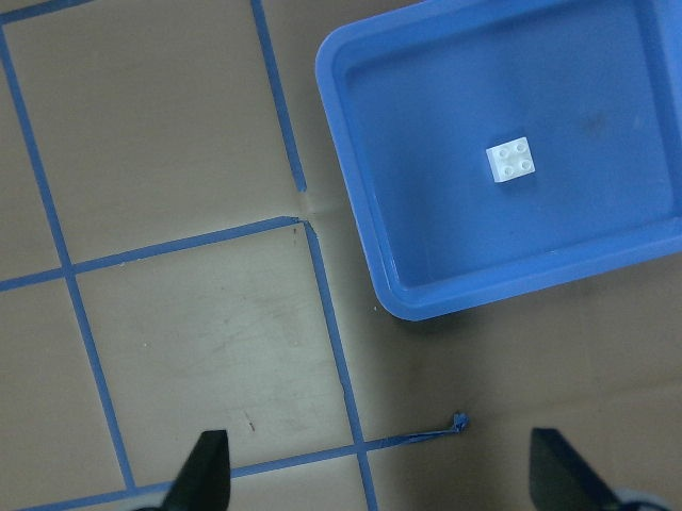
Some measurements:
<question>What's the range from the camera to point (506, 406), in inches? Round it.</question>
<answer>It's about 19 inches away.</answer>
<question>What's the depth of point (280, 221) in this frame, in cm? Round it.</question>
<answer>Roughly 47 centimetres from the viewpoint.</answer>
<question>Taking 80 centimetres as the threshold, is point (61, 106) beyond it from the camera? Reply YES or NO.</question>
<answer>NO.</answer>
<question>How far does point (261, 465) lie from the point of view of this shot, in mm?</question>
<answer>That's 503 millimetres.</answer>
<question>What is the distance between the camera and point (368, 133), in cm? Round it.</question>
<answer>Around 46 centimetres.</answer>
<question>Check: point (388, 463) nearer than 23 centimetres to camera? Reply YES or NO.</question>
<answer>NO.</answer>
